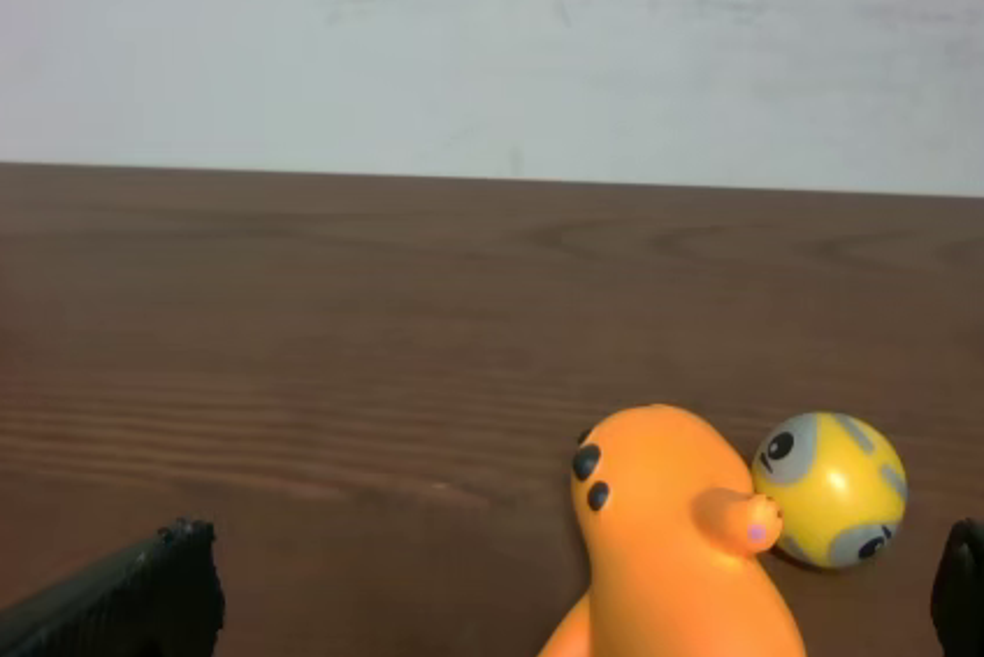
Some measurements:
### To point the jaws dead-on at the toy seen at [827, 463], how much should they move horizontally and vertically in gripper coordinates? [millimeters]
right 98 millimetres and down 107 millimetres

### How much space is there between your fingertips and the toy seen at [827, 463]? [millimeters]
212 millimetres

